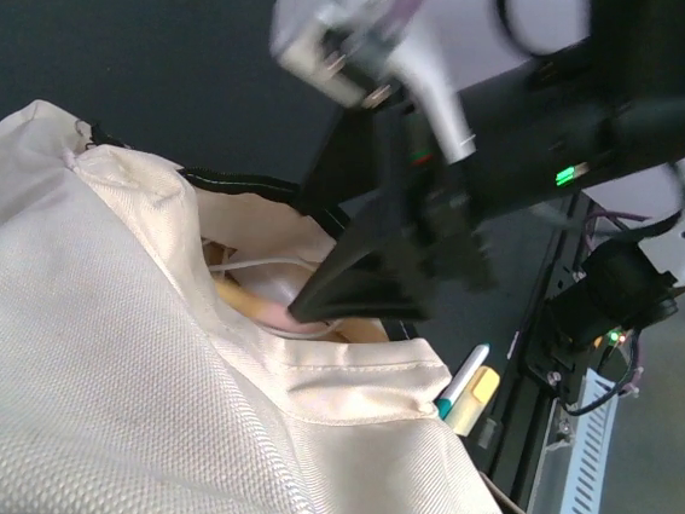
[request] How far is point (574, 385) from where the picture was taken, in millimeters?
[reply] 545 millimetres
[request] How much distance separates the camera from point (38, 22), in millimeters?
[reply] 529 millimetres
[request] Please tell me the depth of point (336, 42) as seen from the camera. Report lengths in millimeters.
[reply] 168 millimetres
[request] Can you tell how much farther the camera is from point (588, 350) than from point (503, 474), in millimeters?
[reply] 133 millimetres
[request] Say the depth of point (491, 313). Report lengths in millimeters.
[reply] 570 millimetres
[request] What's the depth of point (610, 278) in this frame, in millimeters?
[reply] 512 millimetres
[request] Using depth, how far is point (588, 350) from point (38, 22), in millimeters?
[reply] 679 millimetres
